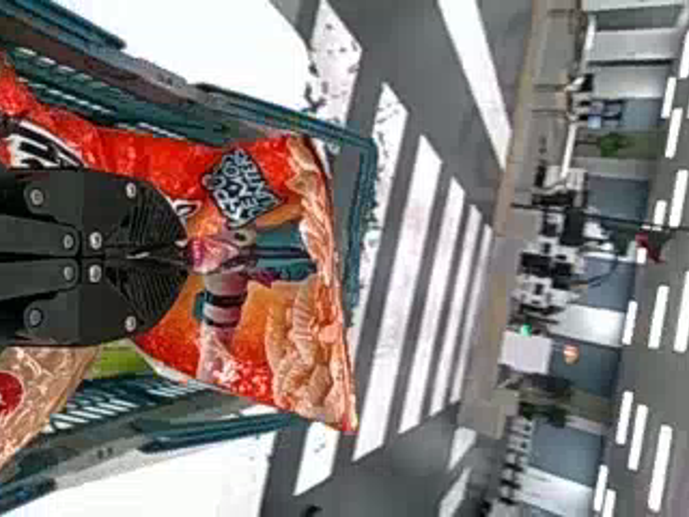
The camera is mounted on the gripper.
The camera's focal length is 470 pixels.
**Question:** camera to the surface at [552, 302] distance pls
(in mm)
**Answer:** The depth is 8927 millimetres.

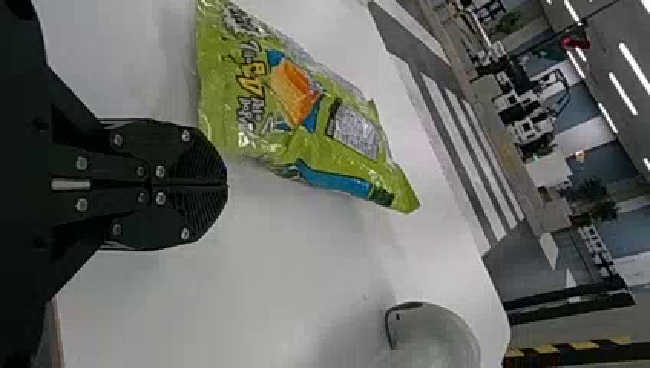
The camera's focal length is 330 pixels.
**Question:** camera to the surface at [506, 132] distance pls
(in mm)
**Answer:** The depth is 7274 millimetres.

